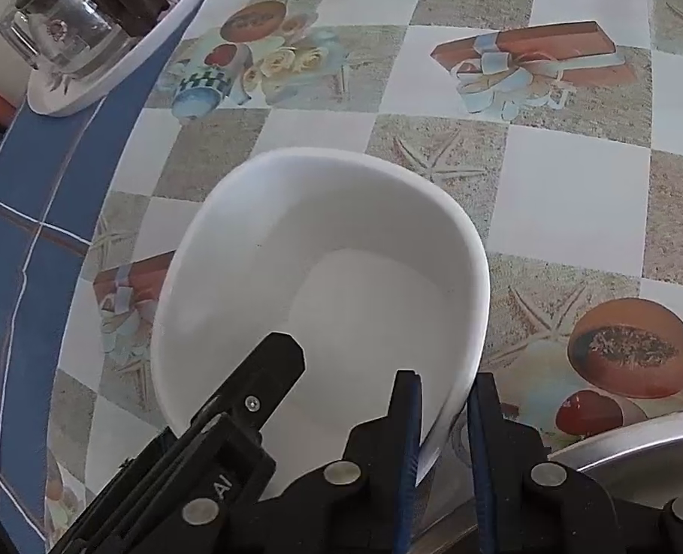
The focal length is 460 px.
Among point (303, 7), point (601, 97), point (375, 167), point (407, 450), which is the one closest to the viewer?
point (407, 450)

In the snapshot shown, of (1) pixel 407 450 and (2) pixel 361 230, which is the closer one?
(1) pixel 407 450

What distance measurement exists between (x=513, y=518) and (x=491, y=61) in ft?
0.697

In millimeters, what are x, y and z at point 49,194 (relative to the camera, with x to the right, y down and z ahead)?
(-250, -65, 328)

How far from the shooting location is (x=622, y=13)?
18.8 cm

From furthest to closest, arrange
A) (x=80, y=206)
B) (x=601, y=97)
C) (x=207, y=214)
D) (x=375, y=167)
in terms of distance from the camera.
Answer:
1. (x=80, y=206)
2. (x=601, y=97)
3. (x=207, y=214)
4. (x=375, y=167)

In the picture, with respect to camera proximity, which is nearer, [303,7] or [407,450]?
[407,450]

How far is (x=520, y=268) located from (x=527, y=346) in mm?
32

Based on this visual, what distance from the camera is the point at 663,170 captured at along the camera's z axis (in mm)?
162

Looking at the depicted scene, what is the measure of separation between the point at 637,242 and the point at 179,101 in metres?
0.284

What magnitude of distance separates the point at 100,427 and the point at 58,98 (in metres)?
0.320

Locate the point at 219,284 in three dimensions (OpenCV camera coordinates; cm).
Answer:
(-4.6, 0.3, 17.1)

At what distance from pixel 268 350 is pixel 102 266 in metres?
0.176

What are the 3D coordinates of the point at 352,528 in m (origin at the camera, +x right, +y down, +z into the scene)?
(0.000, 0.042, 0.070)

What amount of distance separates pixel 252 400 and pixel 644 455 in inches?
4.68

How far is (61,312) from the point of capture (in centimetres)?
28.1

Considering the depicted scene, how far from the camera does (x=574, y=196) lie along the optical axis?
176 millimetres

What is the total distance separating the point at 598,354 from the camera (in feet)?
0.518

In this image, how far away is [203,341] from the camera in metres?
0.166

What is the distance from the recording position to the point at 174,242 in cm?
25.1

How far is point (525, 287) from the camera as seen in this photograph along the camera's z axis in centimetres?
17.5

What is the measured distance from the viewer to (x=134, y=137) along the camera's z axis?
294 mm

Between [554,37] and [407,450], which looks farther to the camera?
[554,37]
